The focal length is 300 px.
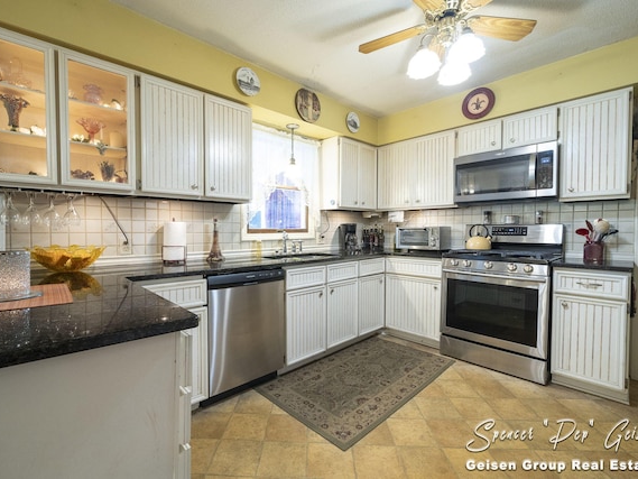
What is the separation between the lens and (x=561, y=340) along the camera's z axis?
234 centimetres

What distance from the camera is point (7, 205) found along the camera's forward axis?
1656 millimetres

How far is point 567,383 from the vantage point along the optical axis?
2.33 meters

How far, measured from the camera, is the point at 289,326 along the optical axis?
7.97 ft

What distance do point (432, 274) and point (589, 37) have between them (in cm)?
212

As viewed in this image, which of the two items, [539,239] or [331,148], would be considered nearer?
[539,239]

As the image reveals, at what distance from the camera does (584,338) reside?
225 centimetres

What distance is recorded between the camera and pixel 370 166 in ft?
12.2

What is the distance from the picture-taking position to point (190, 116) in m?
2.14

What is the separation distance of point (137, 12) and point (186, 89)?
0.49 meters

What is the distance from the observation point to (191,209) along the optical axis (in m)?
2.45

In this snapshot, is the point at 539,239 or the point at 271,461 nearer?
the point at 271,461

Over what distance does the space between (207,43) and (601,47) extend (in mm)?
2960

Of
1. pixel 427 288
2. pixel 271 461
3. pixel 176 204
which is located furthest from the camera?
pixel 427 288

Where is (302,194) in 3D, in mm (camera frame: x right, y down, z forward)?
(-201, -509, 3393)

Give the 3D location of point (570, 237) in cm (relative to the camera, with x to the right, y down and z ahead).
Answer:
(219, -2, 273)

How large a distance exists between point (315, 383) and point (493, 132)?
9.05 feet

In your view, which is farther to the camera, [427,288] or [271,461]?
[427,288]

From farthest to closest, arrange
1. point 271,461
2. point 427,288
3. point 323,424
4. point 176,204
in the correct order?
point 427,288, point 176,204, point 323,424, point 271,461

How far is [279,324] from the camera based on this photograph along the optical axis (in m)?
2.34

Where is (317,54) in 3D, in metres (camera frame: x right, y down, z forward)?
(-0.02, -1.46, 2.37)

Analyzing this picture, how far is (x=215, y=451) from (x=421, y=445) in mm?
1123

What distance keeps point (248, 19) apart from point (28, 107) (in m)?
1.40
